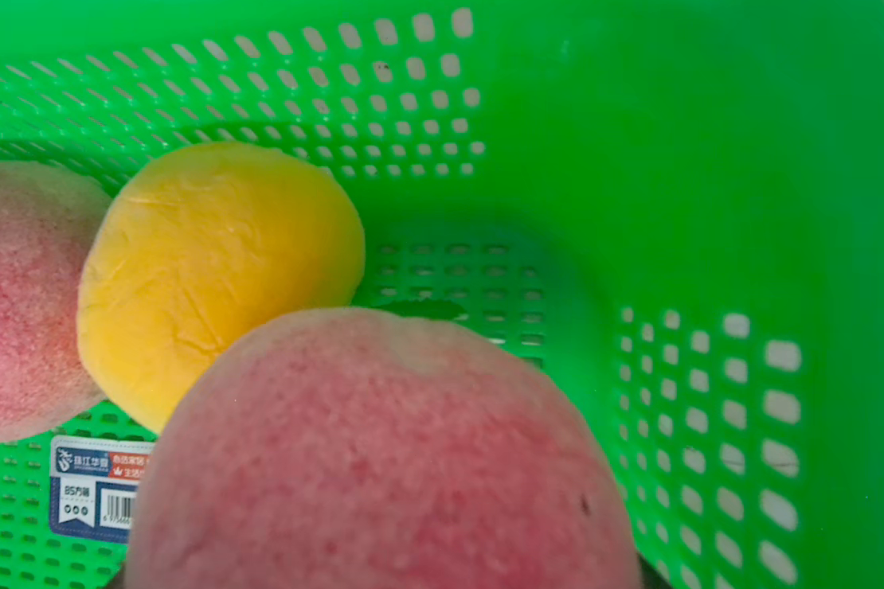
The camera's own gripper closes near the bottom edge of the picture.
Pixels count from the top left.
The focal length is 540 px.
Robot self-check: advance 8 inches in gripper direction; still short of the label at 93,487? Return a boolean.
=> False
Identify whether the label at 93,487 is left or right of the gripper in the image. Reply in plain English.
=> Relative to the end effector, the label at 93,487 falls on the left.
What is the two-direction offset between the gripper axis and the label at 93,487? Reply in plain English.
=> Aligning the claw with the label at 93,487 in the gripper's frame takes 4.3 inches left and 2.7 inches down.
